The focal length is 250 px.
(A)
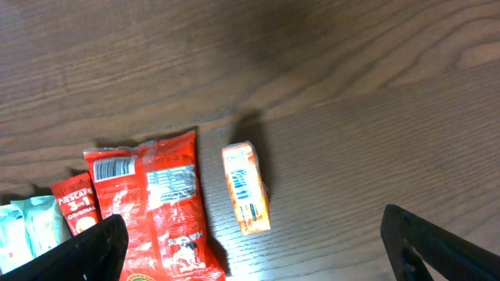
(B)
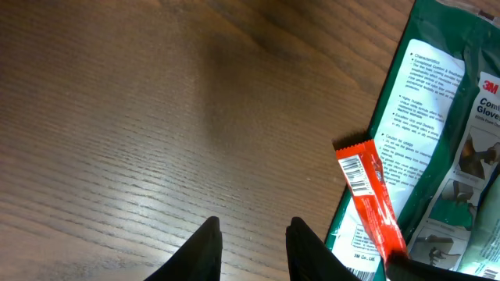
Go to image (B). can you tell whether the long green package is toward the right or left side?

Right.

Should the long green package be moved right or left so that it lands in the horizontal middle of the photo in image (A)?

Right.

